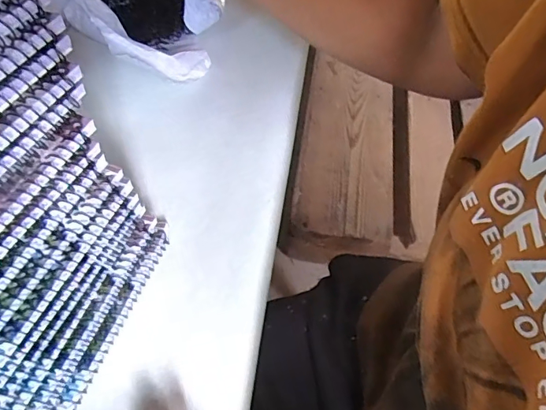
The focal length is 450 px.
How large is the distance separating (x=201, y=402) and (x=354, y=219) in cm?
88.3

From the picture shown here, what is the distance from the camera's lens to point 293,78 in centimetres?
47.8

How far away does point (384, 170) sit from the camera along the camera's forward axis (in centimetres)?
122.5

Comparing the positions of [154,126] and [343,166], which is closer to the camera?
[154,126]

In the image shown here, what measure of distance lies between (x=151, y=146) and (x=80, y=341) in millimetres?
193

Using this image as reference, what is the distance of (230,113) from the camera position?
439 millimetres

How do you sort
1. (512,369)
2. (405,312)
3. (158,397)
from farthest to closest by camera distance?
(405,312), (158,397), (512,369)

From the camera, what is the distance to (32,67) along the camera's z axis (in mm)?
203

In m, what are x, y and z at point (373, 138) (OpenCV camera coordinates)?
(0.277, -0.189, 1.275)

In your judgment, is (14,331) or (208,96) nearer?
(14,331)

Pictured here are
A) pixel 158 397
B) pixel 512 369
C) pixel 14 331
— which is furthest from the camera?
pixel 158 397

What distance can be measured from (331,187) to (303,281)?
0.265 metres

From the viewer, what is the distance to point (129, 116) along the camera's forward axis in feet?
1.434

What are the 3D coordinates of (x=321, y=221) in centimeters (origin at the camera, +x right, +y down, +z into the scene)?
(11.7, 3.6, 112.2)

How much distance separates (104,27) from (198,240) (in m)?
0.220

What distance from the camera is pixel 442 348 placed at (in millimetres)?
269

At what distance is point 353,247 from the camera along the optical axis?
1.129 metres

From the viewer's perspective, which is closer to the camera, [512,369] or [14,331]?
[512,369]

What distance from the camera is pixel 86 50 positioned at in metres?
0.466

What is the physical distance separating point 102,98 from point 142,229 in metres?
0.189

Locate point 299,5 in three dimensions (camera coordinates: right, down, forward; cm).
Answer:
(2.2, -17.4, 38.7)

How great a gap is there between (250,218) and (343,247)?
0.810 metres

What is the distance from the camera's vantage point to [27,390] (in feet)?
0.833
